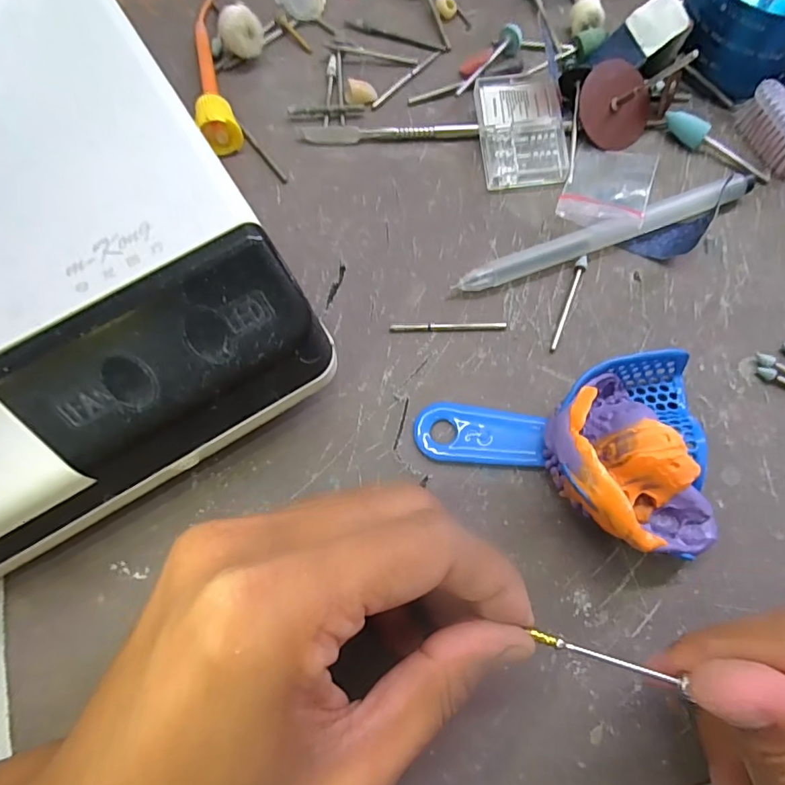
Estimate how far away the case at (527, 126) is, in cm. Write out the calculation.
Edge pixels: (515, 81), (527, 188)
Physical size ≈ 4.5 cm
Size in the image = sqrt((527 - 515)^2 + (188 - 81)^2) = 108 px
Focal length ≈ 500 px
Distance from the camera = focal length * physical size / size in the image = 500 * 4.5 / 108 = 20.8 cm
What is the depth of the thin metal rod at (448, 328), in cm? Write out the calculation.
Edge pixels: (389, 328), (506, 327)
Physical size ≈ 4.5 cm
Size in the image = sqrt((506 - 389)^2 + (328 - 327)^2) = 117 px
Distance from the camera = focal length * physical size / size in the image = 500 * 4.5 / 117 = 19.2 cm
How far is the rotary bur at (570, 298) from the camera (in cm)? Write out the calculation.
Edge pixels: (584, 255), (553, 352)
Physical size ≈ 3.9 cm
Size in the image = sqrt((584 - 553)^2 + (352 - 255)^2) = 102 px
Distance from the camera = focal length * physical size / size in the image = 500 * 3.9 / 102 = 19.1 cm
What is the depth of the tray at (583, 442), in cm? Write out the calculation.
Edge pixels: (414, 442), (705, 442)
Physical size ≈ 9.7 cm
Size in the image = 705 - 414 = 291 px
Distance from the camera = focal length * physical size / size in the image = 500 * 9.7 / 291 = 16.7 cm
